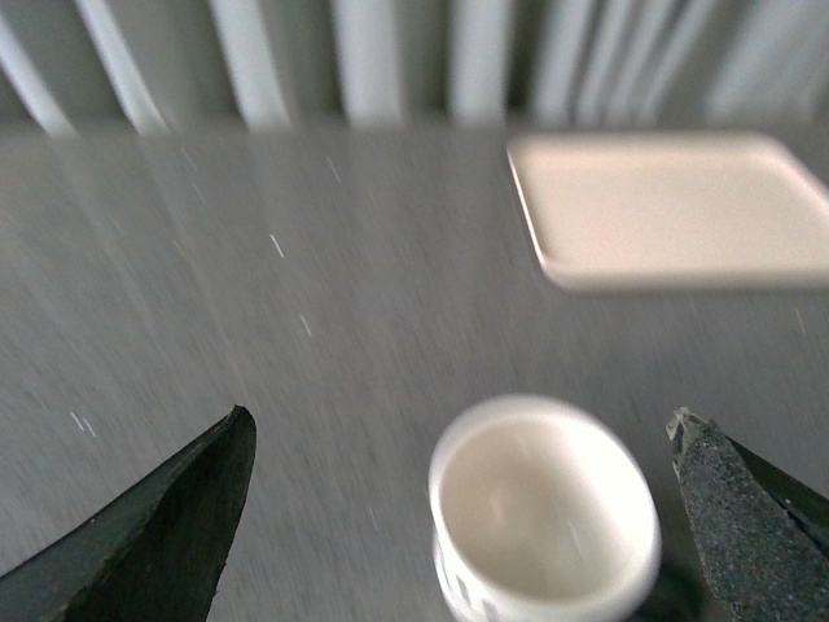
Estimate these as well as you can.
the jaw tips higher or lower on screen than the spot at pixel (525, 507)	higher
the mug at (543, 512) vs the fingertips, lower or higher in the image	lower
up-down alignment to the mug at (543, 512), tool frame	6.8 in down
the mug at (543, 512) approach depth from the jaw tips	4.8 in
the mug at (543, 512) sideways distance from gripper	2.6 in right
